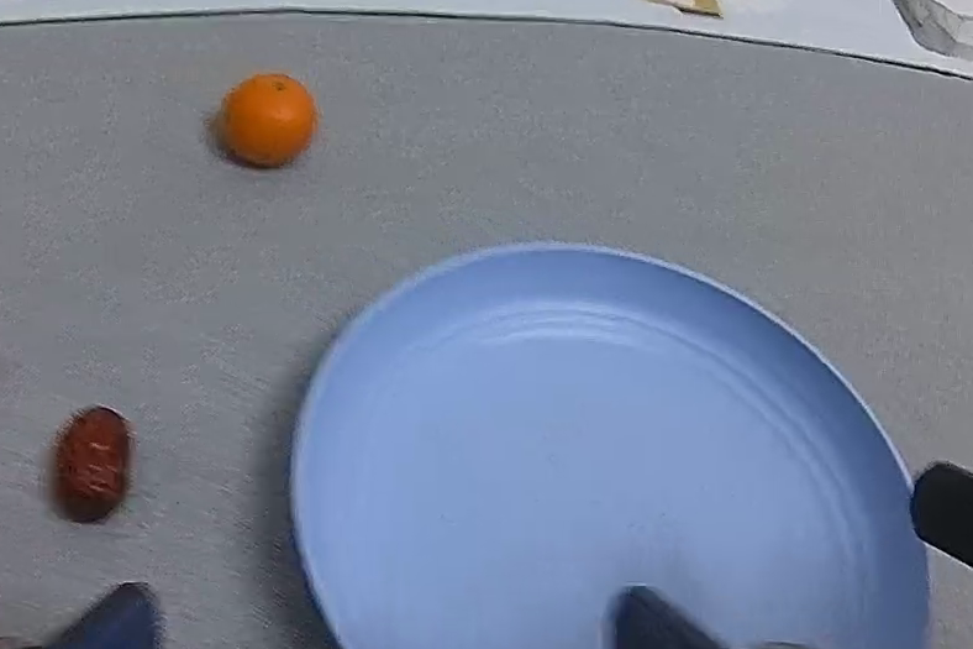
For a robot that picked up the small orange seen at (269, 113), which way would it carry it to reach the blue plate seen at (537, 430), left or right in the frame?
right
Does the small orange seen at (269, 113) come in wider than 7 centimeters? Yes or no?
no
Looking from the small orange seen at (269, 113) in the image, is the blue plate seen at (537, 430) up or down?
down
